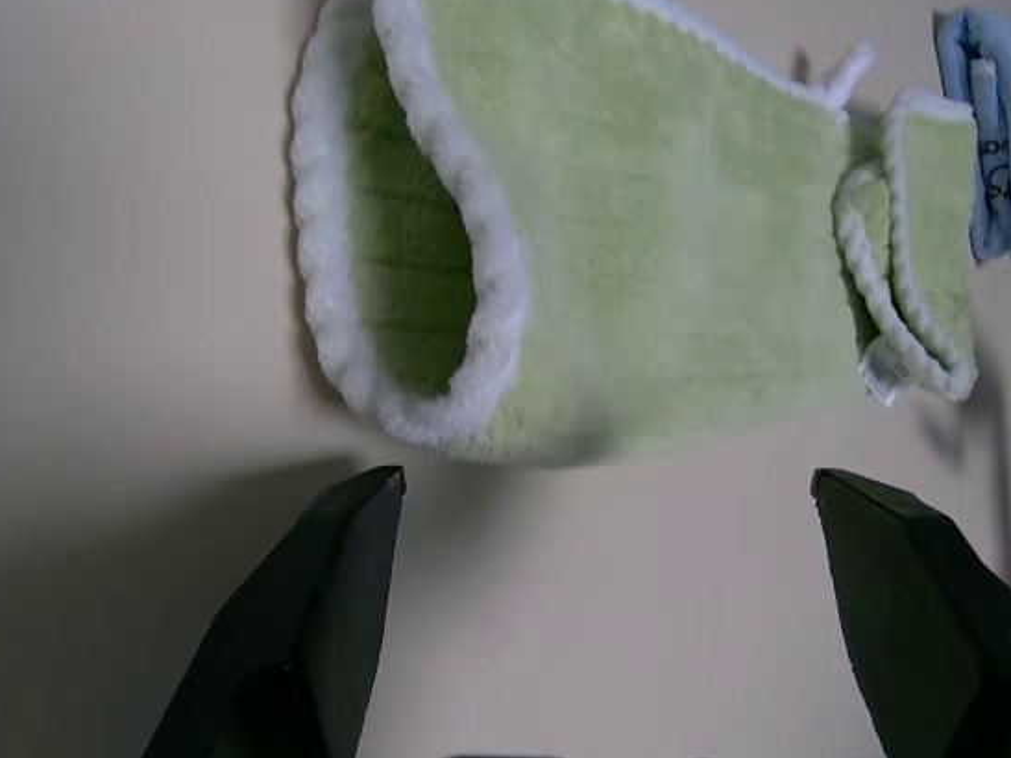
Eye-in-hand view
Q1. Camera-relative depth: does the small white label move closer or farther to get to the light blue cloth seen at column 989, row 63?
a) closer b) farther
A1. b)

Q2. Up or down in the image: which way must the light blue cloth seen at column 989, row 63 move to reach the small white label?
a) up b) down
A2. b)

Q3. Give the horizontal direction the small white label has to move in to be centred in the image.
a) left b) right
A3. a)

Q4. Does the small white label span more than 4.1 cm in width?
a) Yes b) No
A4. b)

